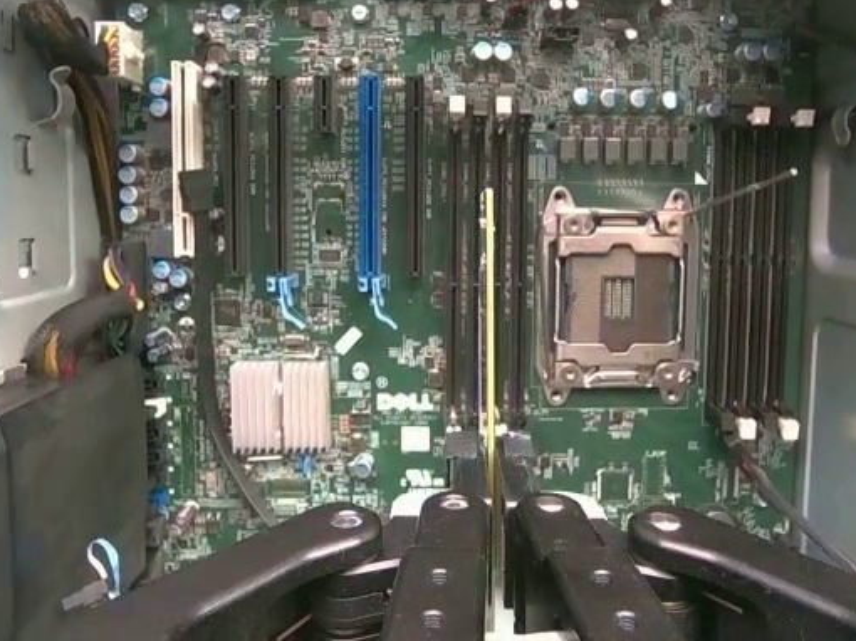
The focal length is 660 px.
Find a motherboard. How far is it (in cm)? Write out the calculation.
Pixel: (354, 116)
Opposite edges: (153, 266), (805, 233)
Size in pixels = sqrt((805 - 153)^2 + (266 - 233)^2) = 653 px
True size ≈ 30.8 cm
Depth = focal length * true size / size in pixels = 660 * 30.8 / 653 = 31.1 cm
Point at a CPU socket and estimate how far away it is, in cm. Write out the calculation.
Pixel: (616, 306)
Opposite edges: (617, 210), (617, 388)
Size in pixels = 388 - 210 = 178 px
True size ≈ 8.5 cm
Depth = focal length * true size / size in pixels = 660 * 8.5 / 178 = 31.5 cm
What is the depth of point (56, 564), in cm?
21.7
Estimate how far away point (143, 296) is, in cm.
30.1
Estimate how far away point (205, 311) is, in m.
0.306
